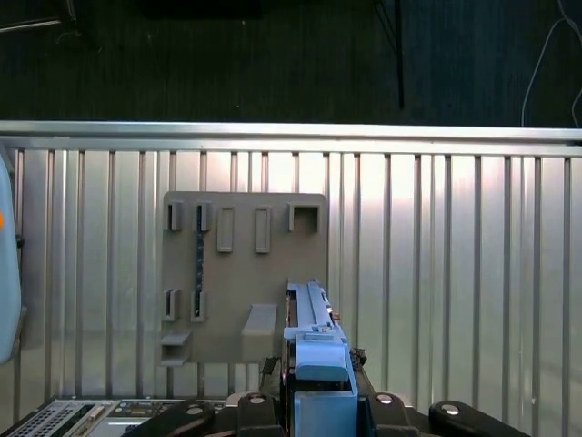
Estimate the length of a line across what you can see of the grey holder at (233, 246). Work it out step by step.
Physical span ~ 20.7 cm
Edges: (162, 278), (325, 281)
Span in pixels = sqrt((325 - 162)**2 + (281 - 278)**2) = 163 px
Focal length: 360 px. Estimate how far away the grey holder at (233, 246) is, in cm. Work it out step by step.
Distance from the camera = focal length * physical span / span in pixels = 360 * 20.7 / 163 = 45.7 cm
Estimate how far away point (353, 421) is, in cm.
11.5
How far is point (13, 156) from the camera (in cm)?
45.7
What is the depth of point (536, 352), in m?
0.466
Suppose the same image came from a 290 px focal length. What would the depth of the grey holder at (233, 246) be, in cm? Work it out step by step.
Distance from the camera = focal length * physical span / span in pixels = 290 * 20.7 / 163 = 36.8 cm
